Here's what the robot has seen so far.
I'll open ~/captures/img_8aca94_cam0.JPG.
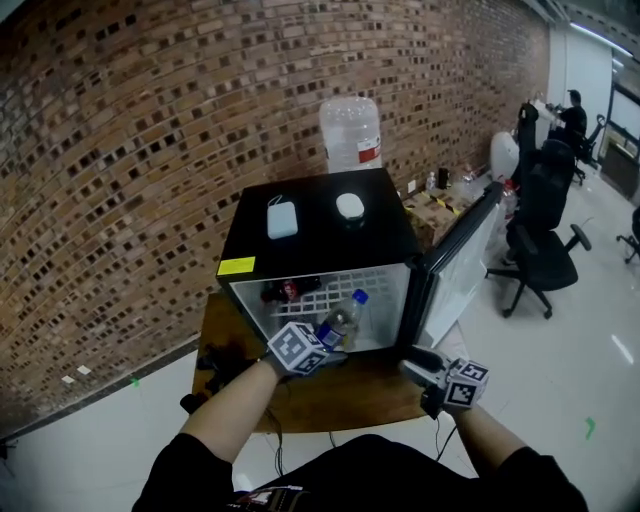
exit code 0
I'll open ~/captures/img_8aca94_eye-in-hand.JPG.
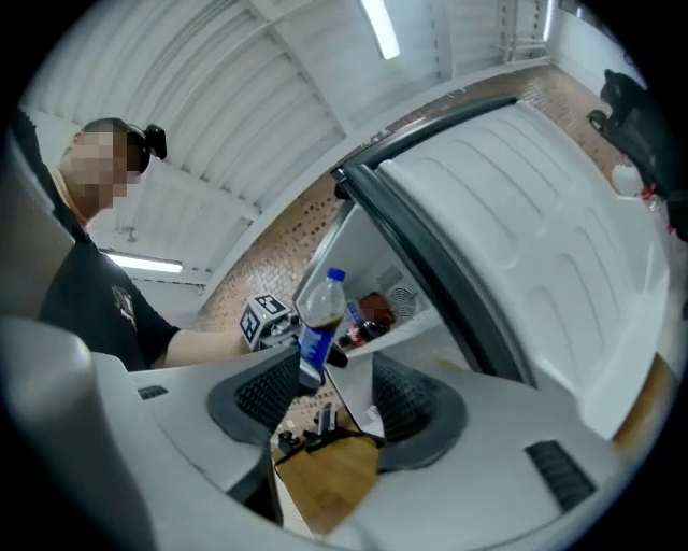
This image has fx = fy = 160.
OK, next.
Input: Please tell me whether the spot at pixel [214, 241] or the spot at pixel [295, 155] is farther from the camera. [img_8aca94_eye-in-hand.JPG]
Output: spot at pixel [214, 241]
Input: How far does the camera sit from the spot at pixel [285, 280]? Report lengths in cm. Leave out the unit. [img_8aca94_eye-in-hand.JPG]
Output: 160
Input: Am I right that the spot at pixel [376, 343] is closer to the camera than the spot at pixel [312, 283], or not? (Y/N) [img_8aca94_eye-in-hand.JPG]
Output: Y
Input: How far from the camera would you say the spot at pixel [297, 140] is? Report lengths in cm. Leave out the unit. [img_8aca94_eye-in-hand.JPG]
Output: 143
